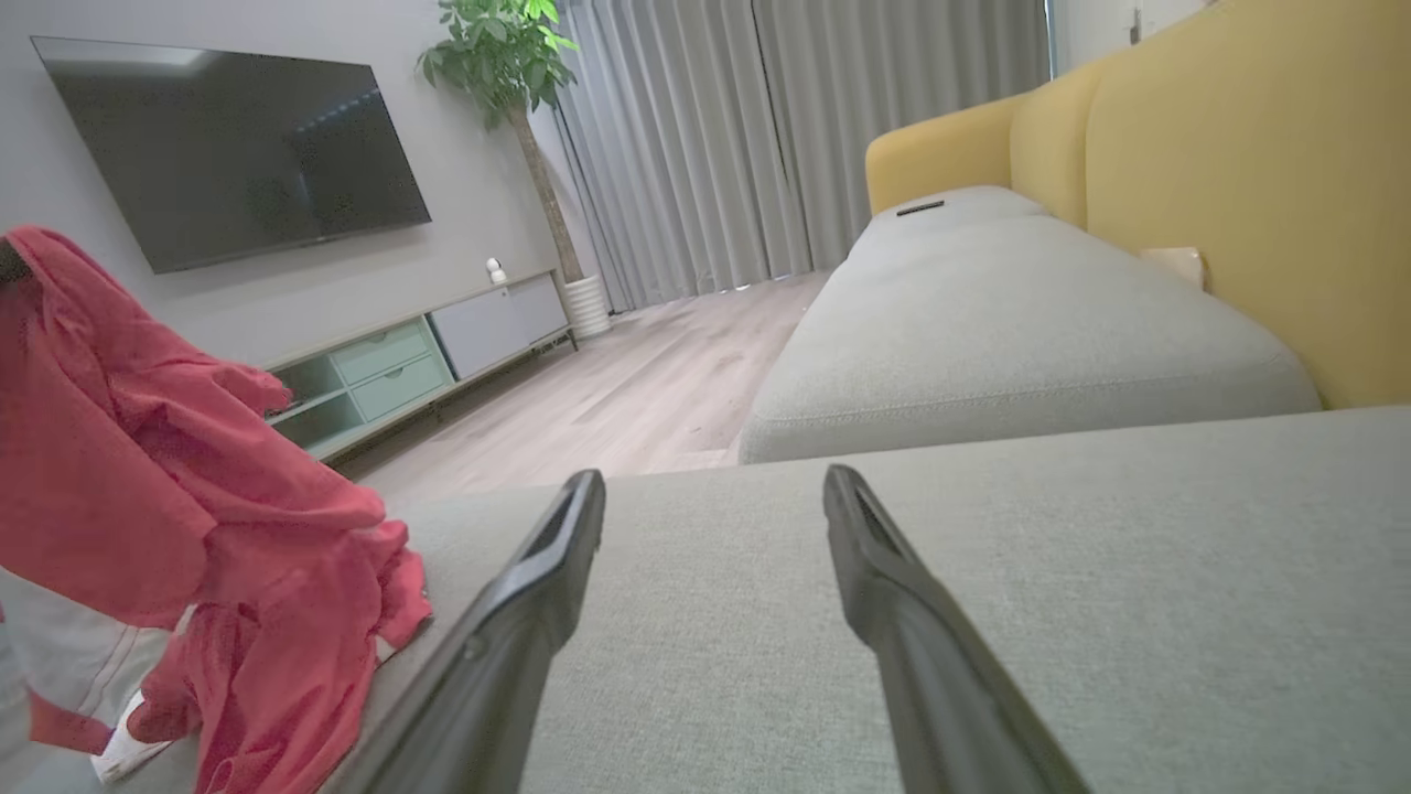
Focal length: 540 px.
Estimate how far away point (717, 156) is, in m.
3.556
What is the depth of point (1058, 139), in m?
1.392
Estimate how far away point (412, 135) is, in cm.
272.3
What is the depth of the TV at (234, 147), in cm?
195.2
